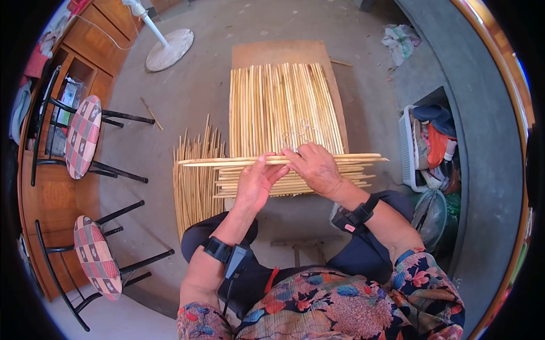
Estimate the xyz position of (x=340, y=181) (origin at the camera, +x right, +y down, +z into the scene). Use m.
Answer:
(0.137, 0.026, 0.336)

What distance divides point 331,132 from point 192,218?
28.16 inches

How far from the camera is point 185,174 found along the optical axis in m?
0.765

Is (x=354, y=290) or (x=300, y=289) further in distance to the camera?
(x=300, y=289)

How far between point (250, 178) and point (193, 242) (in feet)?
0.608

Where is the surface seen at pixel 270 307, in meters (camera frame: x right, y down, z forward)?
(-0.005, 0.229, 0.221)

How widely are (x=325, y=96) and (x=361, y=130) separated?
0.994ft

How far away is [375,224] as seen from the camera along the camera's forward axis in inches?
11.76

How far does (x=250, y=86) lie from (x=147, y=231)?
0.986 m

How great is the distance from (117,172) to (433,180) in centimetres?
153.5

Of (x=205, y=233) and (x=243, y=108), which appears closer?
(x=205, y=233)

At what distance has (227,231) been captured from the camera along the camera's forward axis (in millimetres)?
311

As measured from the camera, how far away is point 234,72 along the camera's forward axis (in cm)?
59.3

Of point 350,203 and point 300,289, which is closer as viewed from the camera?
point 300,289

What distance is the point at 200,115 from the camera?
791 mm

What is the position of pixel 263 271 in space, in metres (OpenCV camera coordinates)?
(-0.023, 0.262, 0.388)

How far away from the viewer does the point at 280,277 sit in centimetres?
37.6

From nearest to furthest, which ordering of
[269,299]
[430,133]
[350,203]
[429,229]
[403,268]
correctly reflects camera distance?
1. [403,268]
2. [269,299]
3. [350,203]
4. [429,229]
5. [430,133]

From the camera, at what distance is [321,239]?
704 millimetres

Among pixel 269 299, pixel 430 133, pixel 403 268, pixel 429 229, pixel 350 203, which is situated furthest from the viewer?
pixel 430 133

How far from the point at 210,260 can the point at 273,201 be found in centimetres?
50.7

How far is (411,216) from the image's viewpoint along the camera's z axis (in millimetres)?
300

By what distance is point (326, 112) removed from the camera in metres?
0.581
